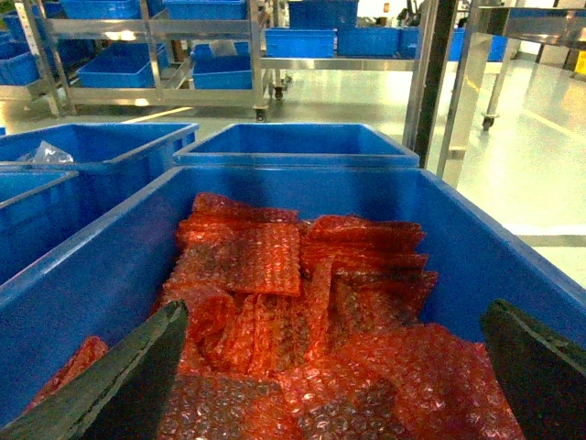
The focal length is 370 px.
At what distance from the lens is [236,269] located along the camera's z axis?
38.3cm

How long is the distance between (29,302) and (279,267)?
21.4cm

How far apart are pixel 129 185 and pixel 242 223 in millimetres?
244

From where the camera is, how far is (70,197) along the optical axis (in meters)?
0.47

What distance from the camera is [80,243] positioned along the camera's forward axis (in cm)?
26.6

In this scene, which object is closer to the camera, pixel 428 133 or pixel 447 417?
pixel 447 417

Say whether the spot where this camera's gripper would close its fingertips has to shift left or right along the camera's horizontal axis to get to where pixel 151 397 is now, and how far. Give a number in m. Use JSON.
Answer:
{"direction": "left", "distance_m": 0.042}

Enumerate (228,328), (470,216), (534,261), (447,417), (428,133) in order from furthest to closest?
(428,133) → (470,216) → (228,328) → (534,261) → (447,417)

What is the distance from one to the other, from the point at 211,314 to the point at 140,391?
237 mm

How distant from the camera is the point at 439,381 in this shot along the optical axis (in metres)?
0.23

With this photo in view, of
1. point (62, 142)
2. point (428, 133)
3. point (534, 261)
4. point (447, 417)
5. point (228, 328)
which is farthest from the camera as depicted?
point (62, 142)

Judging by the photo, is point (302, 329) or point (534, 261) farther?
point (302, 329)

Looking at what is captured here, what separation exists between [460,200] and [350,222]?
0.12 meters

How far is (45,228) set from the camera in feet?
1.40

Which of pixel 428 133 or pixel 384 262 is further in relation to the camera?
pixel 428 133

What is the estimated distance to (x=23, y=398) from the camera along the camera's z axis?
0.21 meters

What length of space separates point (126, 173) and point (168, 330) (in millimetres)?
552

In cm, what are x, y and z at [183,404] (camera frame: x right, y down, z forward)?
(-6.9, 10.5, 21.9)

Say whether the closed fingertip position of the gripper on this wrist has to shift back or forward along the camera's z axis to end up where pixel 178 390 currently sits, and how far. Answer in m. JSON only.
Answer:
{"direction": "forward", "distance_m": 0.126}

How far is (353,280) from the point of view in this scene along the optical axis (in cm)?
41.1

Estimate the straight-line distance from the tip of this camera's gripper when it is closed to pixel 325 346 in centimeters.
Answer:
19.3

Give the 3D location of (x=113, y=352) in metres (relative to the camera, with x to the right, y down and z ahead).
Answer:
(-0.039, 0.026, 0.076)

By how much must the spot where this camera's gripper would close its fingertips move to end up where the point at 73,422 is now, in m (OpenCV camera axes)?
(-0.046, 0.009, -0.041)

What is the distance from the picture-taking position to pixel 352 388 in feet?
0.79

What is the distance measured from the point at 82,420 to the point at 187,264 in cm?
34.8

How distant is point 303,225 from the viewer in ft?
1.54

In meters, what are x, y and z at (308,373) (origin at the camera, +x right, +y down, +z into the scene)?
(0.006, 0.102, 0.257)
